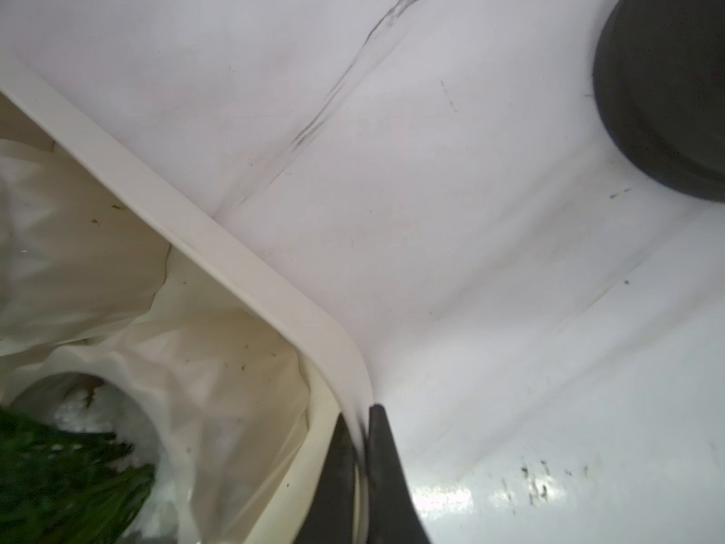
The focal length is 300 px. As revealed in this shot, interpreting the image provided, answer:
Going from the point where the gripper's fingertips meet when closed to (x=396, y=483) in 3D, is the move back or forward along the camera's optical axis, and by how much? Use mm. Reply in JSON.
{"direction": "back", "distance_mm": 29}

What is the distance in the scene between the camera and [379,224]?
0.157m

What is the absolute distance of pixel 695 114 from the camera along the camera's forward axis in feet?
0.403

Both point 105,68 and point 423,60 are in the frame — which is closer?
point 423,60

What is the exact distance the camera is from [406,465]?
0.153 meters

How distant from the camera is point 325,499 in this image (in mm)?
64

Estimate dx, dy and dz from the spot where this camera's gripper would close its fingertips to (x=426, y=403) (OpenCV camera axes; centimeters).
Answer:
(3.4, 1.2, 5.5)

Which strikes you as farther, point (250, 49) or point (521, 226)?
point (250, 49)

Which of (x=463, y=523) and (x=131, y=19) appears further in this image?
(x=131, y=19)

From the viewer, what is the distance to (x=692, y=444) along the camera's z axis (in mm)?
136

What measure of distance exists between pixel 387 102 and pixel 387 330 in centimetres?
11.1

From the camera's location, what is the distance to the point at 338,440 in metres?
0.080

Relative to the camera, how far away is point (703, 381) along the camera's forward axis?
135mm

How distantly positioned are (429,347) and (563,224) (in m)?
0.082

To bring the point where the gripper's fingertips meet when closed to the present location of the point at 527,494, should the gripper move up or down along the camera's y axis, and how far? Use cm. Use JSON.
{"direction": "down", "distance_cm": 4.7}

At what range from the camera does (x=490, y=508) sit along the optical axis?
14.7cm

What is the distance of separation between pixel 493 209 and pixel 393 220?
0.048 metres

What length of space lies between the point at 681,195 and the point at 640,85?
0.161 feet

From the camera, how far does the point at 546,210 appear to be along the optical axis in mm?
145

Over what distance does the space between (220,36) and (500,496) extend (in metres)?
0.273

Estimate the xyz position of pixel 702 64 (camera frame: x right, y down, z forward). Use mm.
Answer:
(134, -77, 122)

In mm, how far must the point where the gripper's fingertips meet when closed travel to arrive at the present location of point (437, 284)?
80

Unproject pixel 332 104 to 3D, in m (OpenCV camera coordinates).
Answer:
(-0.017, -0.085, 0.163)

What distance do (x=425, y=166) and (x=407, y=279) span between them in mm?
54

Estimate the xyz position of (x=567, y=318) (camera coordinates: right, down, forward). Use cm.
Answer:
(9.4, 1.9, 14.3)
